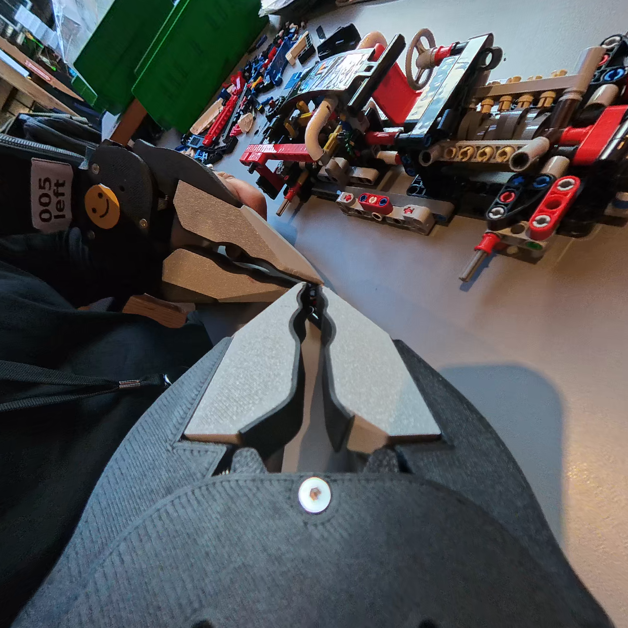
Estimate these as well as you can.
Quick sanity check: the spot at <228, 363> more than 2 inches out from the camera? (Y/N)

Y

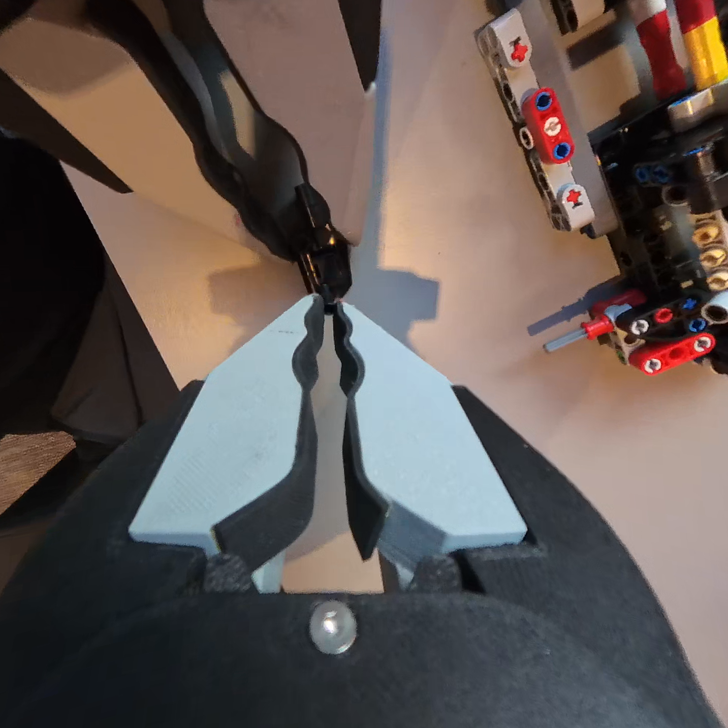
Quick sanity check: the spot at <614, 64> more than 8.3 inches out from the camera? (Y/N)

N

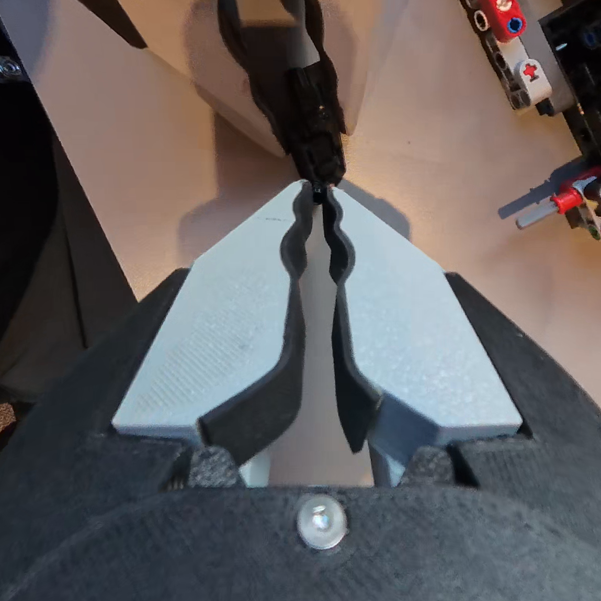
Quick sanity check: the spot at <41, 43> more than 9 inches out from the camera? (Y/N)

N

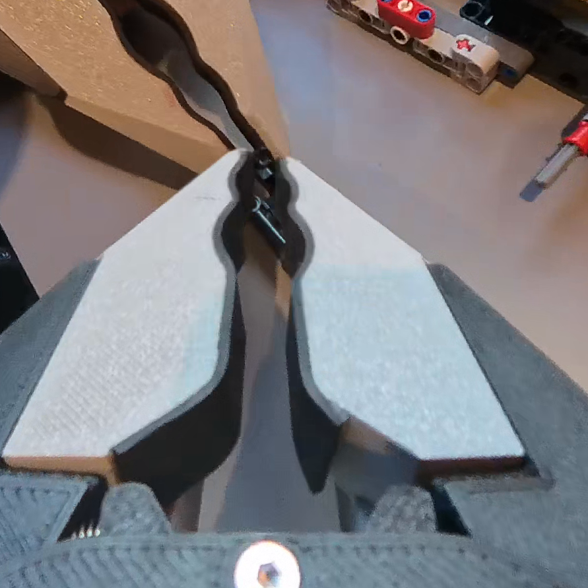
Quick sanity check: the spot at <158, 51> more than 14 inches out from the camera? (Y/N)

N

